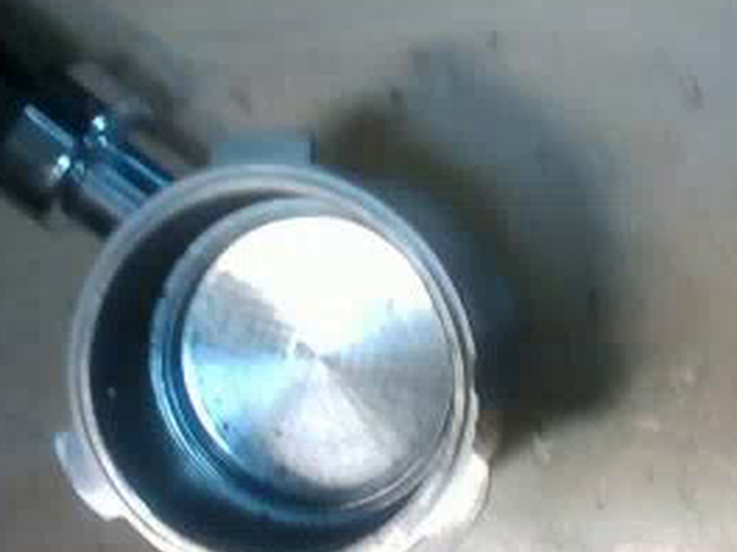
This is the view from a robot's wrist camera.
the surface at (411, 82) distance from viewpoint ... 25.9 centimeters
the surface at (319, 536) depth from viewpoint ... 23.8 centimeters
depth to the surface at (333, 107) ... 26.5 centimeters
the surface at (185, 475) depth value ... 24.4 centimeters
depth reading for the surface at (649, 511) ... 25.0 centimeters
